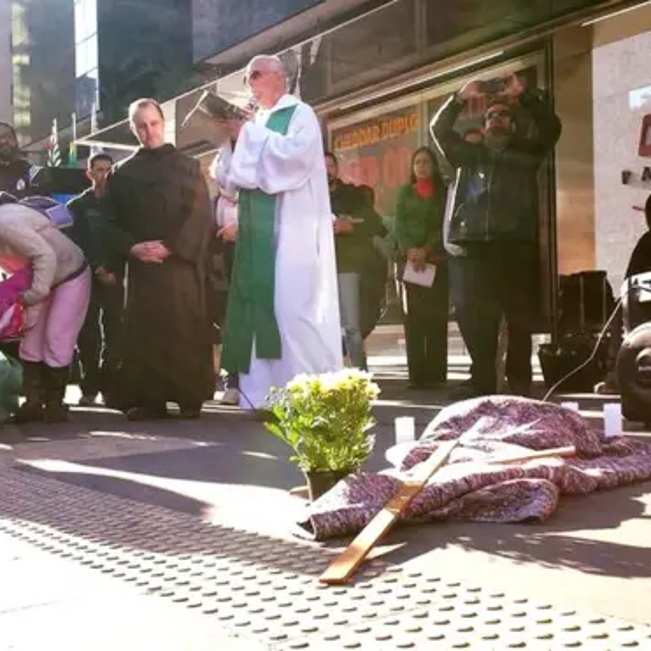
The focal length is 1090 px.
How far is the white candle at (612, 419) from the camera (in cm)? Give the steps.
Endpoints: (612, 402), (614, 436)
Physical size ~ 13.7 cm
Size in pixels = sqrt((614 - 612)**2 + (436 - 402)**2) = 34 px
Distance from the camera = focal length * physical size / size in pixels = 1090 * 13.7 / 34 = 439.2 cm
